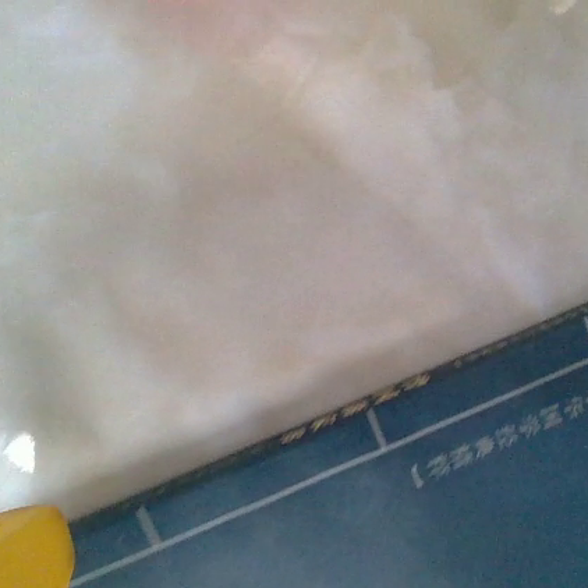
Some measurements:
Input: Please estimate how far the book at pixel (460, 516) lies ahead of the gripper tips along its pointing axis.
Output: roughly 2.0 cm
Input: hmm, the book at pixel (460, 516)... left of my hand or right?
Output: right
